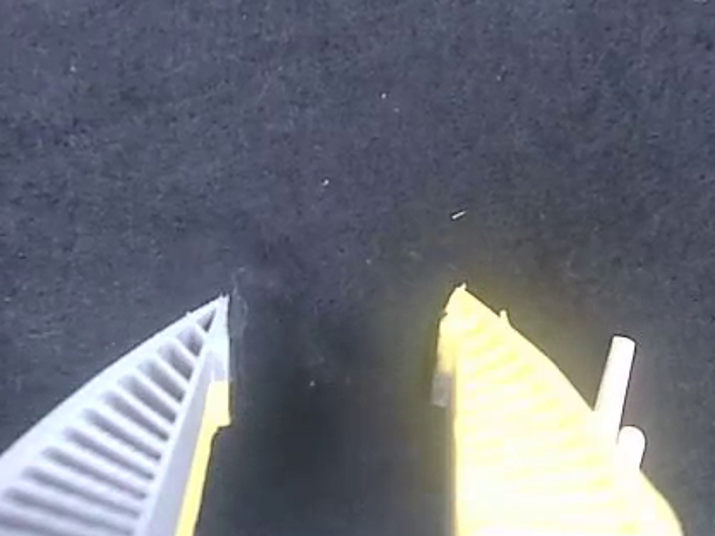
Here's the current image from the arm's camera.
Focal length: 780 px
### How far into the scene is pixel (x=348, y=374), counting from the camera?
Approximately 15.0 centimetres.

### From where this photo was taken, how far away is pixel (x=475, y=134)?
Approximately 13.9 centimetres.

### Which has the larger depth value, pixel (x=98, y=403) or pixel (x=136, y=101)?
Pixel (x=136, y=101).

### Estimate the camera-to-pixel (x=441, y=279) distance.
Approximately 14.7 centimetres.

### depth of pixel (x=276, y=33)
Approximately 12.8 centimetres.

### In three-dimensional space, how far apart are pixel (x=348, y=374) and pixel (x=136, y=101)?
Approximately 6.4 centimetres.

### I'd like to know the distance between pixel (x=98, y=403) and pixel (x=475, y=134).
Approximately 7.9 centimetres.

